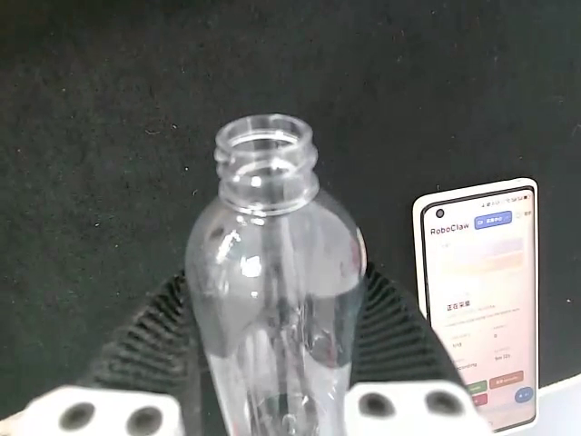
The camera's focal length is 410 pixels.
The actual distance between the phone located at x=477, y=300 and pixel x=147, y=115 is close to 20.4 centimetres.
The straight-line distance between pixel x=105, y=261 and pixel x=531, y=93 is 24.0 centimetres.
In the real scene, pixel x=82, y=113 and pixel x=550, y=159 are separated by 24.7 centimetres, point to point.
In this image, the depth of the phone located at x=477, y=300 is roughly 23.8 centimetres.
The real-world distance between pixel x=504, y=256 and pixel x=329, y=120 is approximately 12.7 centimetres.
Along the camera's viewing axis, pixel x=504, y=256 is 23.6 centimetres out.
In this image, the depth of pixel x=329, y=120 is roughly 20.9 centimetres.
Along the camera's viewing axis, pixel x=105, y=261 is 20.2 centimetres out.
